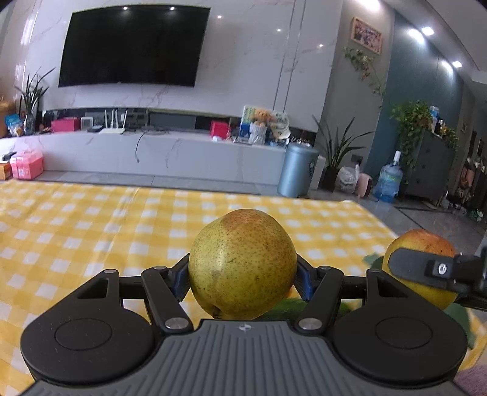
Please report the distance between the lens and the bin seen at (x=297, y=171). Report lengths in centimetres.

about 160 centimetres

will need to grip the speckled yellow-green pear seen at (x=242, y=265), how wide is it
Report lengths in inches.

about 2 inches

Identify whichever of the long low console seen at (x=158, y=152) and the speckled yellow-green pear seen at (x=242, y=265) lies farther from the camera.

the long low console

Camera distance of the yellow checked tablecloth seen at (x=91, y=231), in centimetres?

about 34 centimetres

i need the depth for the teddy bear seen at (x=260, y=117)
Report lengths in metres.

about 1.74 metres

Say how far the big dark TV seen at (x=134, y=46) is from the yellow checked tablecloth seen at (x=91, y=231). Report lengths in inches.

about 64 inches

